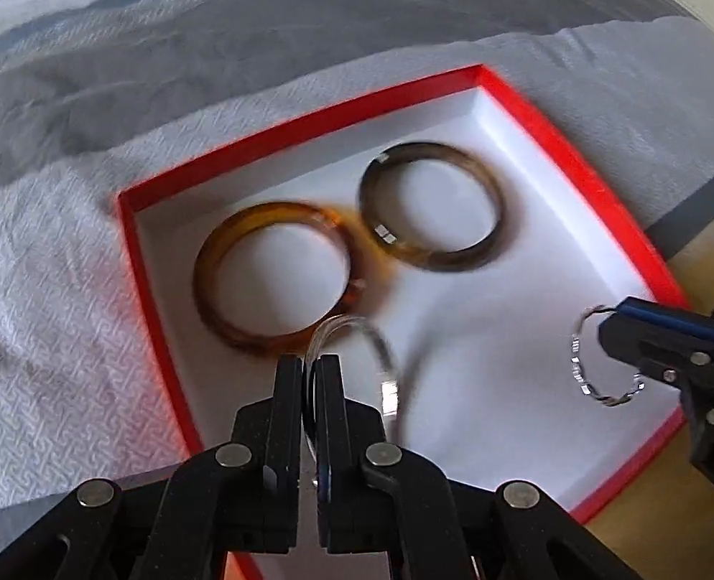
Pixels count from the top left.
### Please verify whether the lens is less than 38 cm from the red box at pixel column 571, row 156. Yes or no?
yes

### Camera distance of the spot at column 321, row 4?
29.7 cm

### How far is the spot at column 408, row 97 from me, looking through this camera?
21.3 cm

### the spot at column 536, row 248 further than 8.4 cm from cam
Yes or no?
yes

